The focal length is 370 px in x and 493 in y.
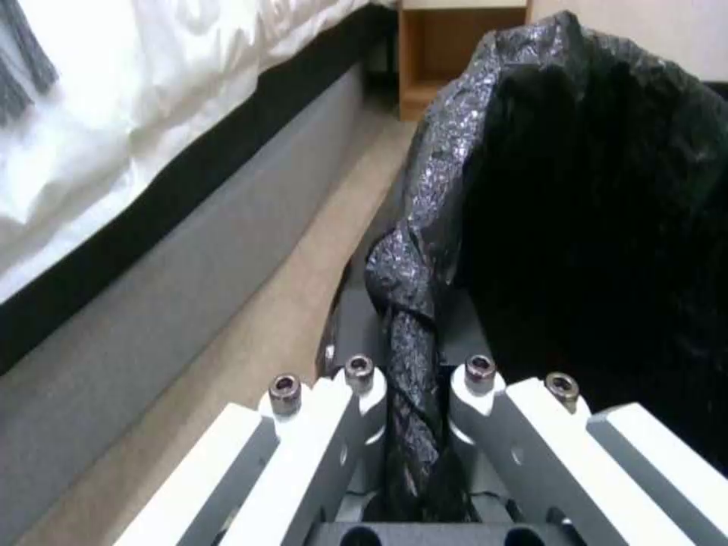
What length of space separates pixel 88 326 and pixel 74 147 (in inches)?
8.06

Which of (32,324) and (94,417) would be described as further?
(94,417)

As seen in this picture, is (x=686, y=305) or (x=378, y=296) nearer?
(x=378, y=296)

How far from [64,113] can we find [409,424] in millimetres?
407

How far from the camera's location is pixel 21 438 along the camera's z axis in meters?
0.45

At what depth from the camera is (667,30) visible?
122.3 cm

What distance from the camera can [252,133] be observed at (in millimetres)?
706

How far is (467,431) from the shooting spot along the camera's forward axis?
93mm

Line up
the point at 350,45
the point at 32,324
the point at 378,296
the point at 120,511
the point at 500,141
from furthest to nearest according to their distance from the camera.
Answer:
the point at 350,45 > the point at 120,511 > the point at 32,324 > the point at 500,141 > the point at 378,296

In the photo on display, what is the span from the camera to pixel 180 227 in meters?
0.58

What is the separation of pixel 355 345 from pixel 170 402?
59.5 centimetres

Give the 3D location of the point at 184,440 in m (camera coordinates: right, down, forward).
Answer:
(-0.268, 0.182, 0.548)

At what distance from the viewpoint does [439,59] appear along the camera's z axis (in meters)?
1.49

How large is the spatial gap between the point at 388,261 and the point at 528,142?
7.7 cm

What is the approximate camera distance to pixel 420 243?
0.11m

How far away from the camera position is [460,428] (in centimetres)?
9.5

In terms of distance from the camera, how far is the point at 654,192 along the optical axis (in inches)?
6.41

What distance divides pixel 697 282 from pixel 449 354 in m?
0.15

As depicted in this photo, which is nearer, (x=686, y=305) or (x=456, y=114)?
(x=456, y=114)

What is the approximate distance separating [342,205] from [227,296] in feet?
1.26

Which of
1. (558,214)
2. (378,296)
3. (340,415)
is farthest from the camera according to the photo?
(558,214)

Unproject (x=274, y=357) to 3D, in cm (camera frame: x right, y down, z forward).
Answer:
(-15.8, 10.6, 64.8)

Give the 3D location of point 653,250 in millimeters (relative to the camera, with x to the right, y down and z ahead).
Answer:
(137, -9, 176)
